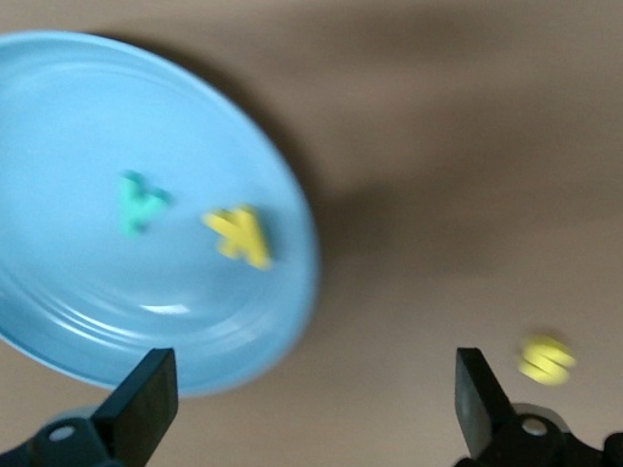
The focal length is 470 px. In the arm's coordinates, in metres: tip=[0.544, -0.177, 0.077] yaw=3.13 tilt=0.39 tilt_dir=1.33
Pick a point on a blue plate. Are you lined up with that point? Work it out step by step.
Blue plate: at (131, 220)
Going straight down, the gripper lands at: (341, 230)
Offset right in the picture: about -0.103 m
Offset up in the picture: about 0.009 m
Picture right, in the arm's axes = (cos(yaw), sin(yaw)) = (cos(3.13), sin(3.13)) = (-1.000, 0.012)
Picture up, in the arm's axes = (-sin(yaw), cos(yaw)) = (-0.012, -1.000)
Move = offset right * picture right + offset up * picture up = -0.103 * (-1.000, 0.012) + 0.009 * (-0.012, -1.000) = (0.103, -0.010) m
Target = tip + move = (0.544, -0.177) + (0.103, -0.010) = (0.647, -0.187) m
Length of the move = sqrt(0.103^2 + (-0.010)^2) = 0.103 m
Lined up (within 0.02 m)? 0.103 >= 0.02, so no
